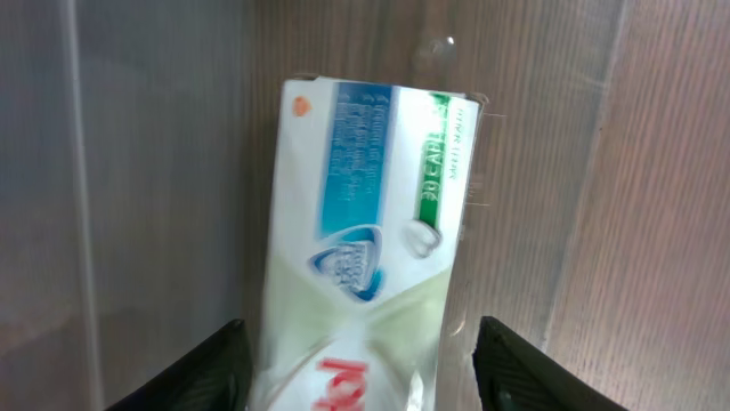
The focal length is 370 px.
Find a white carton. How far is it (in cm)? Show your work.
Location: (373, 150)
Edges: (271, 242), (453, 260)
Size in pixels = √((453 - 271)² + (260 - 242)²) = 183 px
Actual size ≈ 4.6 cm
Distance = focal length · actual size / size in pixels = 370 · 4.6 / 183 = 9.3 cm
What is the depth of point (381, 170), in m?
0.087
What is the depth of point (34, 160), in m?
0.127
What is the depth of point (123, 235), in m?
0.133
